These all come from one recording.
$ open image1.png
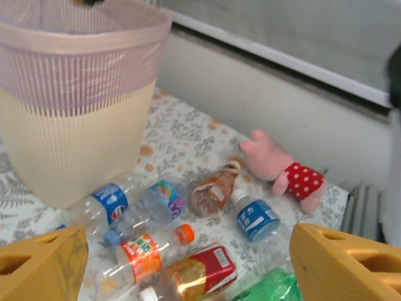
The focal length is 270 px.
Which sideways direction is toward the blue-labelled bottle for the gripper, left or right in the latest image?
Right
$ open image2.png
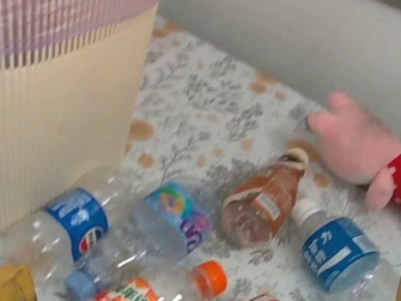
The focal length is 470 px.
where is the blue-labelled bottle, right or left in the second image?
Right
